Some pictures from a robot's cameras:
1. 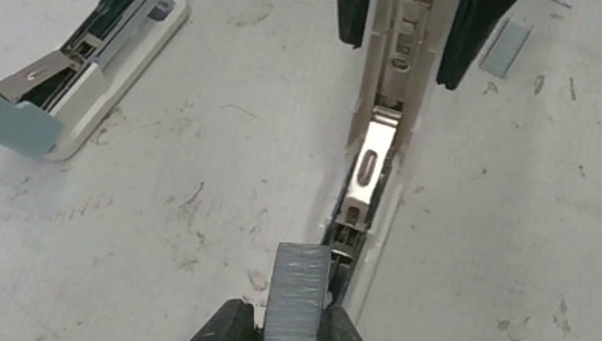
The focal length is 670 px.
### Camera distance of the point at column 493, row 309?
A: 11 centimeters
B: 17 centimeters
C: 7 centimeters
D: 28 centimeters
D

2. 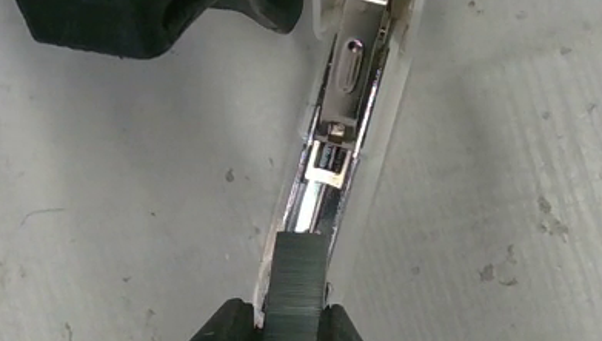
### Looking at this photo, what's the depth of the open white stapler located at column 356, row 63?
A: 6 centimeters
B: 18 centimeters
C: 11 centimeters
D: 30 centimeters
B

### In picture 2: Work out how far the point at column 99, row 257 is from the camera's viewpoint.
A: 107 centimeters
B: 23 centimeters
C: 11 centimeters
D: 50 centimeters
B

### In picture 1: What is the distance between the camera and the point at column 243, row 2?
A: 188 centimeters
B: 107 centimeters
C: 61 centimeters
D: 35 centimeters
D

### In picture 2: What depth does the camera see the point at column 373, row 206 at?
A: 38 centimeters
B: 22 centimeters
B

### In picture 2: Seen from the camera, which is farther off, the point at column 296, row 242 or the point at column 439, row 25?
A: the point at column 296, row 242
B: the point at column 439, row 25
B

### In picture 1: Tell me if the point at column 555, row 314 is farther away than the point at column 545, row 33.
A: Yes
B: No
B

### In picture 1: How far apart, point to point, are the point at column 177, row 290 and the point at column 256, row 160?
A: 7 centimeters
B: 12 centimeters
A

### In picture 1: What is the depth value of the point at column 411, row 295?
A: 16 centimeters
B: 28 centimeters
B

